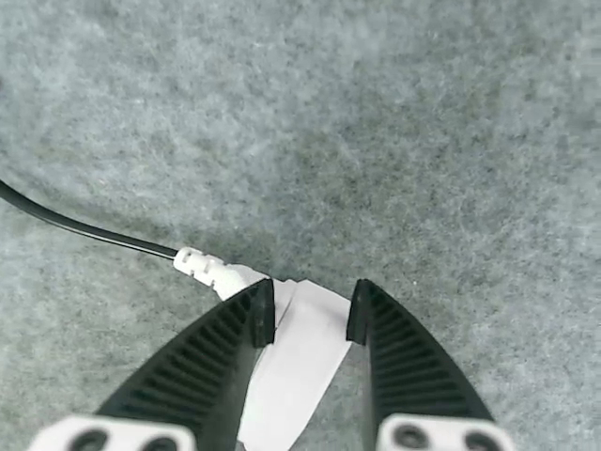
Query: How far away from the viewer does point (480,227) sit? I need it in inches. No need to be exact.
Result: 6in.
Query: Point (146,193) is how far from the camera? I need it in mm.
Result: 136mm.
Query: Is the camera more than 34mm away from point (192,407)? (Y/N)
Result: Y.
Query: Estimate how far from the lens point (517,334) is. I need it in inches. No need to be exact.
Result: 6in.
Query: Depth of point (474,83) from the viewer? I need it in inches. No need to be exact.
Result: 5in.
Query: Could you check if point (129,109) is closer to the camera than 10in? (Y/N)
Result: Y.
